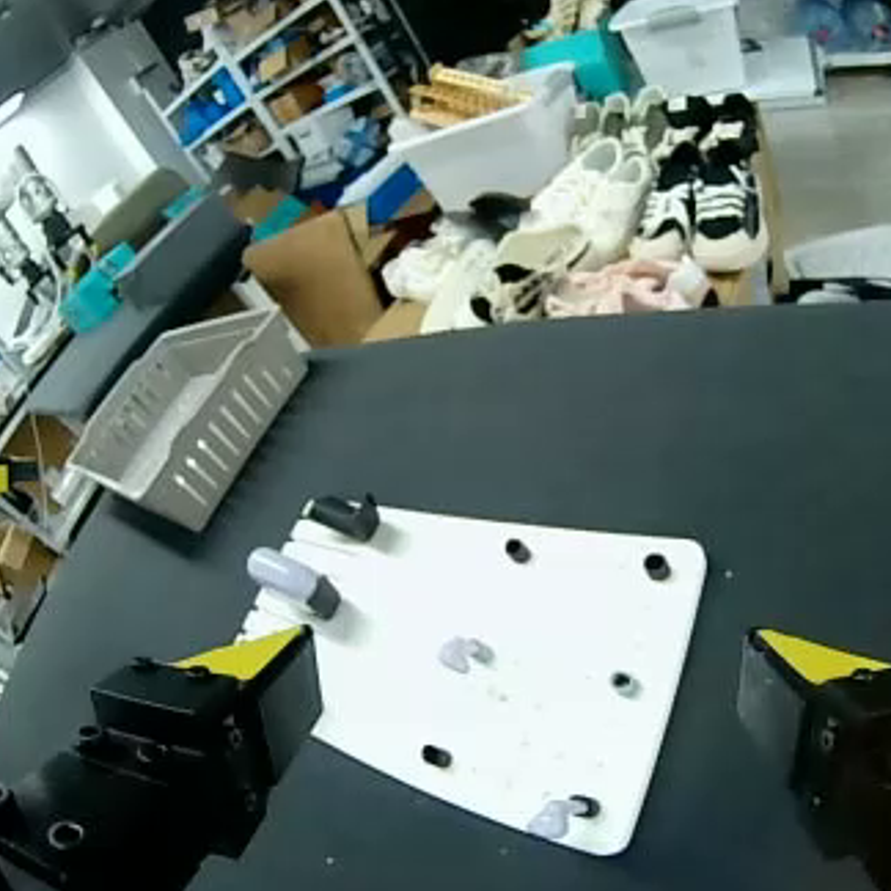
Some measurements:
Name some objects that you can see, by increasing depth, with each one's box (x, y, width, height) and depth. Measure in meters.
1. white board: [242, 506, 465, 349]; 0.278 m
2. grey plastic basket: [69, 311, 239, 220]; 0.683 m
3. white sneaker: [580, 154, 74, 116]; 0.912 m
4. white plastic bin: [390, 63, 185, 149]; 1.129 m
5. cardboard box: [245, 212, 137, 134]; 1.599 m
6. cardboard box: [258, 36, 58, 46]; 2.896 m
7. cardboard box: [267, 80, 57, 44]; 3.262 m

